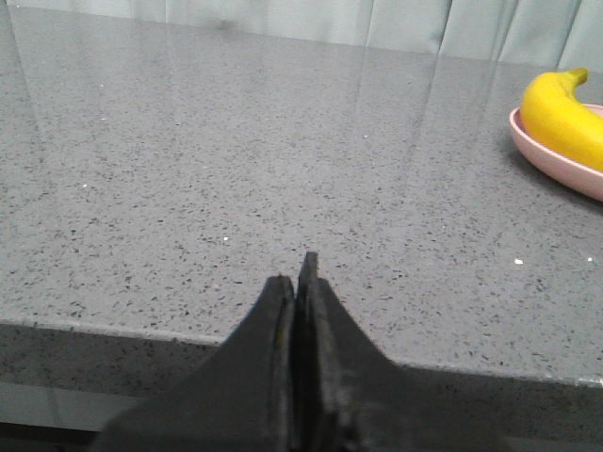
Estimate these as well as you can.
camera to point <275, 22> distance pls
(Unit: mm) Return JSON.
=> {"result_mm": 730}
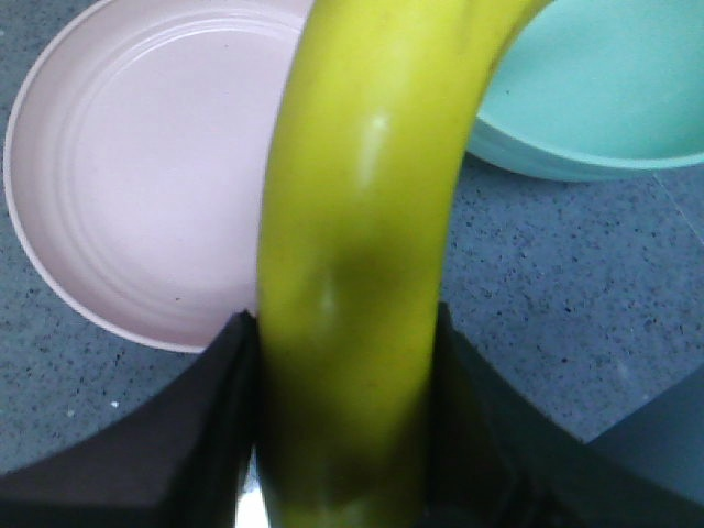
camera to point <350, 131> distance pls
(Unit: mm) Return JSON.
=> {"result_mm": 97}
